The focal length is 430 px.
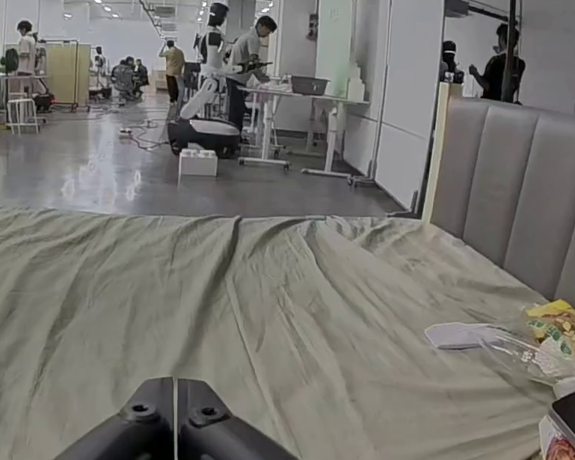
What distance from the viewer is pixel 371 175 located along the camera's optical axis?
12.064 ft

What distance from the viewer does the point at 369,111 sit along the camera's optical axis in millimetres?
3738

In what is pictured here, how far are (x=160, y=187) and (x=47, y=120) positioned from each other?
377.1 cm

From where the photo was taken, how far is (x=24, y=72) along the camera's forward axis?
4.871 meters

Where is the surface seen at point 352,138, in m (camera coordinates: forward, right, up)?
(4.167, 0.666, 0.887)

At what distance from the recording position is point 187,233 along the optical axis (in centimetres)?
88.5

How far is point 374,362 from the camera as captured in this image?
21.81 inches

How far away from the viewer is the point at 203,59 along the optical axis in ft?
12.766

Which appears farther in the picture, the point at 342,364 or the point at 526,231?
the point at 526,231

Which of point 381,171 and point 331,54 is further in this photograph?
point 331,54

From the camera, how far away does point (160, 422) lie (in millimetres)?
84

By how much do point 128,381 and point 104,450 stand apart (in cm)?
41.7

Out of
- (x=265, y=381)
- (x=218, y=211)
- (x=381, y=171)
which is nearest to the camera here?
(x=265, y=381)

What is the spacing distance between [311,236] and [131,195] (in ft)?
7.077

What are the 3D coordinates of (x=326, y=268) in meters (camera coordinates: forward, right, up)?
(0.812, 0.075, -0.074)

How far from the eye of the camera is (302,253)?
875 millimetres

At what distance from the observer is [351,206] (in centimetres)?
311.3

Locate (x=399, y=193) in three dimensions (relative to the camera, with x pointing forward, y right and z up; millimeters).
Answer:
(3094, 833, 257)

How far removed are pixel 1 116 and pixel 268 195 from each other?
4597mm

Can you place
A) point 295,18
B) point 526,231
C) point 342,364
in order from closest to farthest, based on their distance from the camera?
point 342,364 < point 526,231 < point 295,18

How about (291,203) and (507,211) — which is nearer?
(507,211)

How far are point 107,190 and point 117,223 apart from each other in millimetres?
2179

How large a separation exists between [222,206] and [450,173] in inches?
75.76
